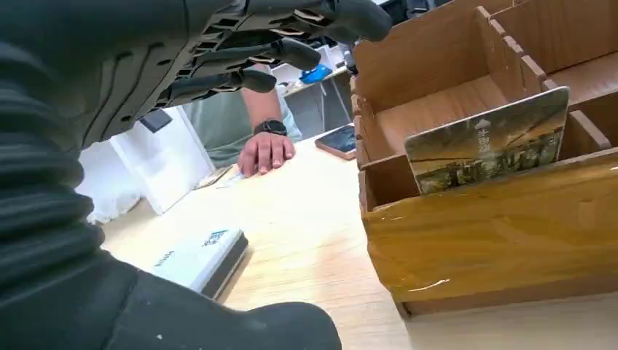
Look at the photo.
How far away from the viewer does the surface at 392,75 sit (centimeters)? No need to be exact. 25 cm or so.
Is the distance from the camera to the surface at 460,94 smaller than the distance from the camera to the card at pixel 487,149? No.
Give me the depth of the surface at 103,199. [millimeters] I'd say 767 mm.
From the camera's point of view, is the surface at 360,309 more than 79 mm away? Yes.
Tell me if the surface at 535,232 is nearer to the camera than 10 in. Yes.
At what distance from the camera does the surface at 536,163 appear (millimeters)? Approximately 123 mm.
